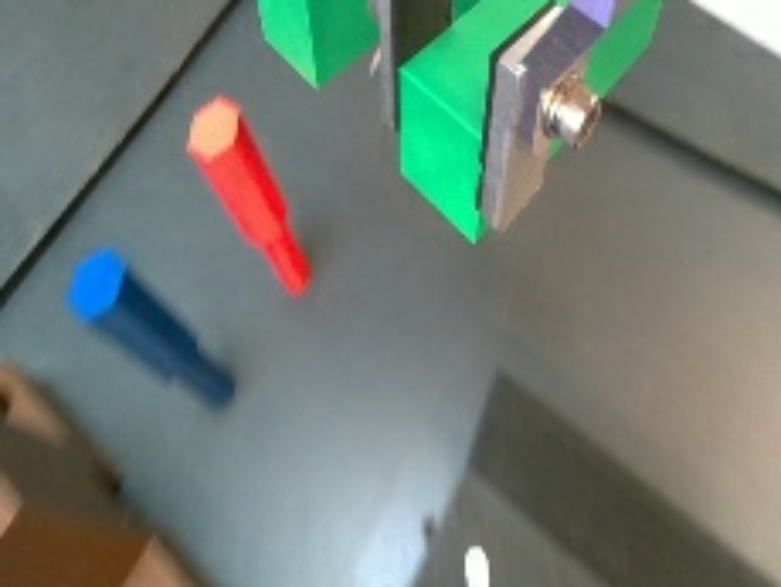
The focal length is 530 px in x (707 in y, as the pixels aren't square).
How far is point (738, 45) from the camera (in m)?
0.273
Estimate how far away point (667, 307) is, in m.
0.267
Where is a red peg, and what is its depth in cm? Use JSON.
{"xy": [222, 144], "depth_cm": 20.9}
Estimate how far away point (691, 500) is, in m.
0.234
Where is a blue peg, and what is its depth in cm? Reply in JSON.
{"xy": [103, 293], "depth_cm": 19.0}
